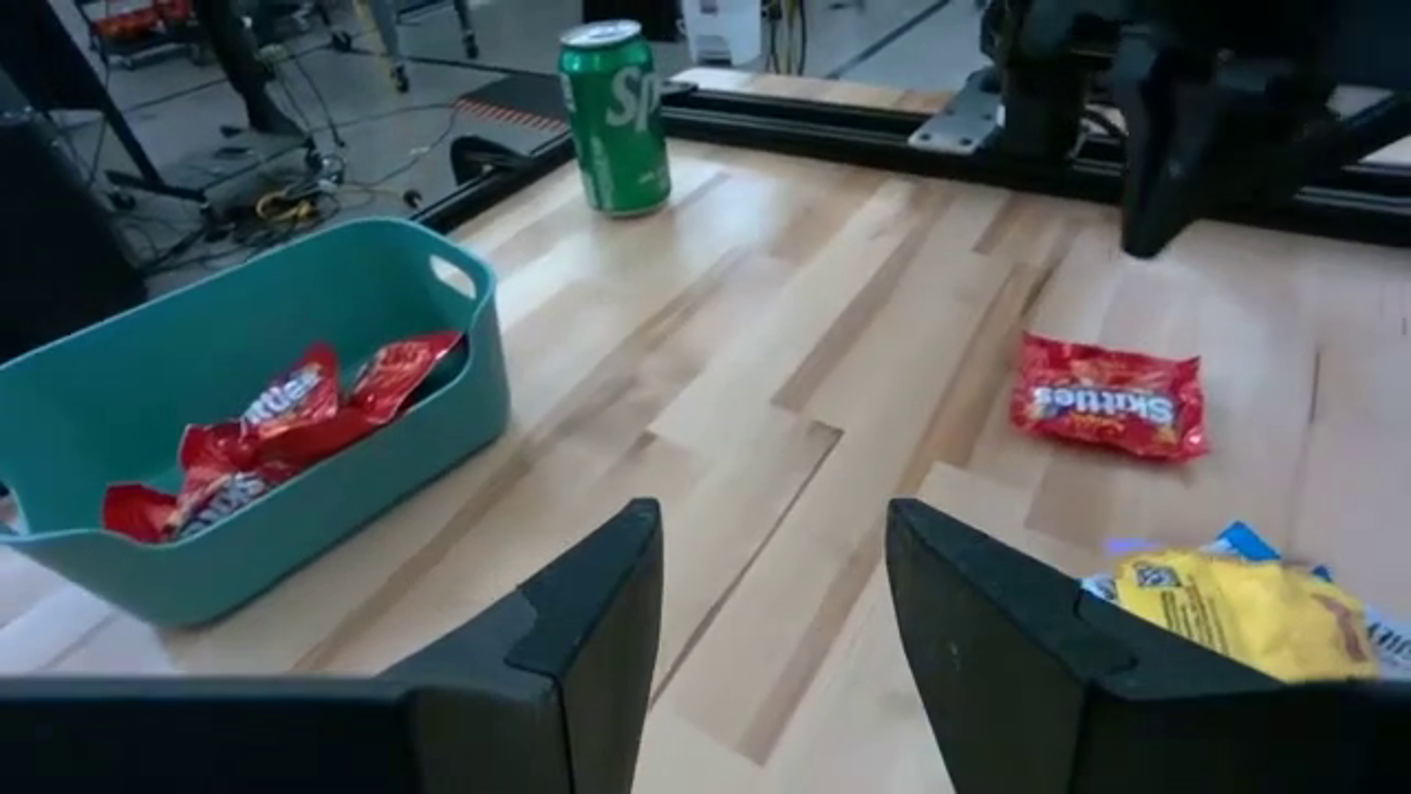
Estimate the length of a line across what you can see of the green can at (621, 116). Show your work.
Physical size ≈ 6.1 cm
Endpoints: (571, 128), (657, 109)
Size in the image = √((657 - 571)² + (128 - 109)²) = 88 px
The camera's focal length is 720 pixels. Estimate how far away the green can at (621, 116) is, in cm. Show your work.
Distance = focal length · physical size / size in the image = 720 · 6.1 / 88 = 49.9 cm
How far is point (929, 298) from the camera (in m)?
0.415
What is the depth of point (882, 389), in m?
0.360
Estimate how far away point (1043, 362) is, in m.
0.349
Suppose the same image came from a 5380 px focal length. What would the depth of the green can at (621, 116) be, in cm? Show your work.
Distance = focal length · physical size / size in the image = 5380 · 6.1 / 88 = 372.9 cm
